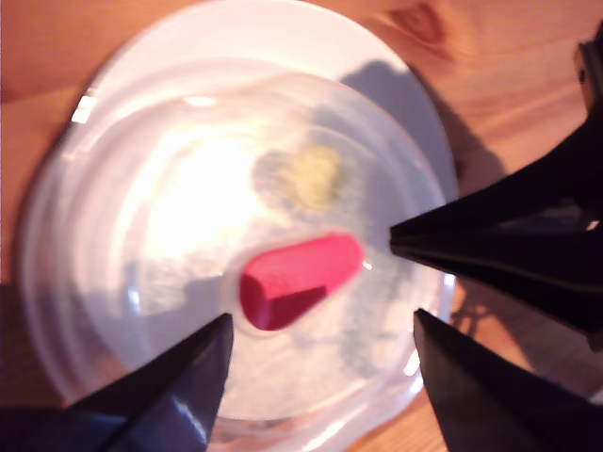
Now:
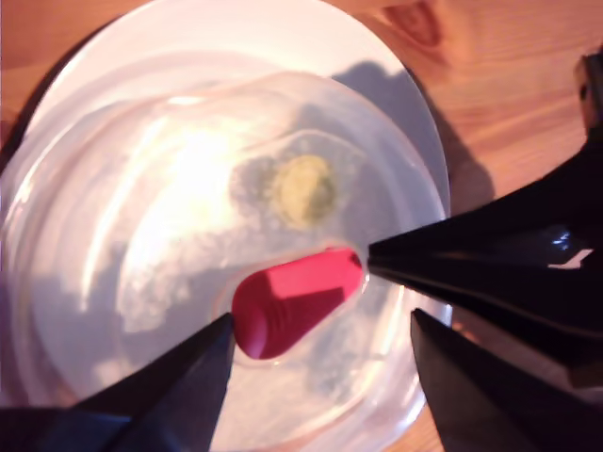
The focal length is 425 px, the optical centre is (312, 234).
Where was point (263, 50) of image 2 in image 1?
[279, 56]
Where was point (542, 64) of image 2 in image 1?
[545, 53]
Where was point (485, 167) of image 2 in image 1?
[496, 153]
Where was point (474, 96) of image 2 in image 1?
[480, 87]
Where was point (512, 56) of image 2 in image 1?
[515, 47]
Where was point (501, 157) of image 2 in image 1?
[512, 144]
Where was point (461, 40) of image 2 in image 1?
[463, 35]
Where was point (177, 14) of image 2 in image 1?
[203, 30]
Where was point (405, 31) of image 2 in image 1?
[409, 31]
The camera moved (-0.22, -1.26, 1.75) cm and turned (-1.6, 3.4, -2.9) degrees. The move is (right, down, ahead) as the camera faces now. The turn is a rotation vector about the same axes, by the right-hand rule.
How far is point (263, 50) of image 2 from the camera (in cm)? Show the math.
In image 1: (279, 56)
Lens distortion: small
Without the rotation = (279, 56) rotated by (1.6, -3.4, 2.9) degrees = (262, 39)
Shift in y = 39 - 50 = -11 px
Pixels from centre = 39 - 234 = -195 px
Depth = (focal length * move down - pixels from centre * move ahead) / shift = (425 * (-1.26) - (-195) * 1.75) / (-11) = (-535.5 - (-341.25)) / (-11) = -194.25 / (-11) = 17.7 cm
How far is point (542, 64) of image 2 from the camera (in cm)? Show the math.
In image 1: (545, 53)
Lens distortion: small
Without the rotation = (545, 53) rotated by (1.6, -3.4, 2.9) degrees = (525, 56)
Shift in x = 525 - 542 = -17 px
Pixels from centre = 525 - 312 = 213 px
Depth = (focal length * move right - pixels from centre * move ahead) / shift = (425 * (-0.22) - 213 * 1.75) / (-17) = (-93.5 - 372.75) / (-17) = -466.25 / (-17) = 27.4 cm
